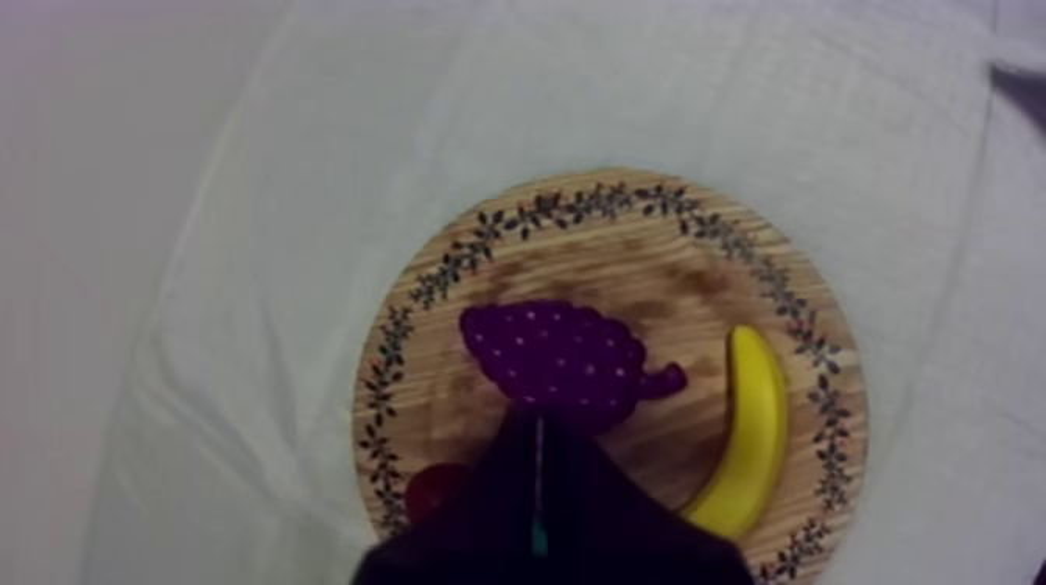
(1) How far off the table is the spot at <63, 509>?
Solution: 35 mm
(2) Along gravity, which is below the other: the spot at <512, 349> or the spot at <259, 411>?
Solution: The spot at <259, 411>
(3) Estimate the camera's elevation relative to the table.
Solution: 365 mm
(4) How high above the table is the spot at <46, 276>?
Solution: 73 mm
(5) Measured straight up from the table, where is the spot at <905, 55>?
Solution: 0 mm
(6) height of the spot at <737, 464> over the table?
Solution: 34 mm
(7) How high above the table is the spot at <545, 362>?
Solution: 49 mm
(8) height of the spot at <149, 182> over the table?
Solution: 35 mm
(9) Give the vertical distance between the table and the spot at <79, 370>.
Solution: 43 mm
